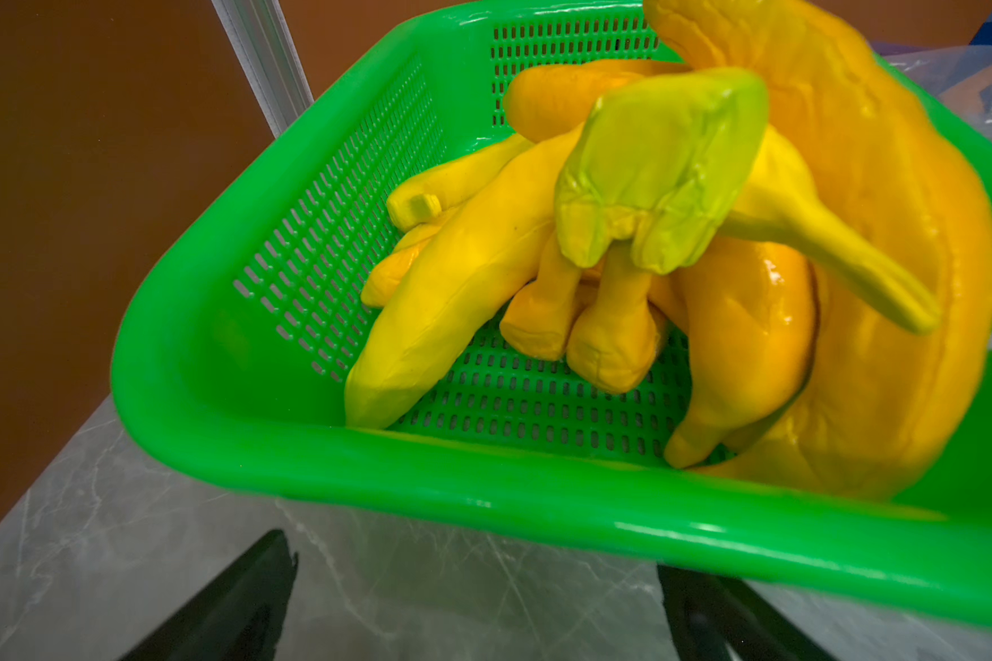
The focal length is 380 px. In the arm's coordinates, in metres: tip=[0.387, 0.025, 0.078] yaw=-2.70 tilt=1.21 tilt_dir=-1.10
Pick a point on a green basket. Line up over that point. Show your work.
Green basket: at (533, 501)
Where the gripper would land: (477, 548)
Gap right in the image ~ 0.013 m
Gap up in the image ~ -0.002 m
Image right, in the arm's axes = (cos(yaw), sin(yaw)) = (cos(-2.70), sin(-2.70)) = (-0.904, -0.427)
Image up, in the arm's axes = (-sin(yaw), cos(yaw)) = (0.427, -0.904)
Move = gap right * image right + gap up * image up = 0.013 * (-0.904, -0.427) + (-0.002) * (0.427, -0.904) = (-0.013, -0.004) m
Goal = tip + move = (0.387, 0.025) + (-0.013, -0.004) = (0.374, 0.021) m
Distance to move = sqrt((-0.013)**2 + (-0.004)**2) = 0.014 m
Already lined up (within 0.02 m)? 0.014 < 0.02, so yes
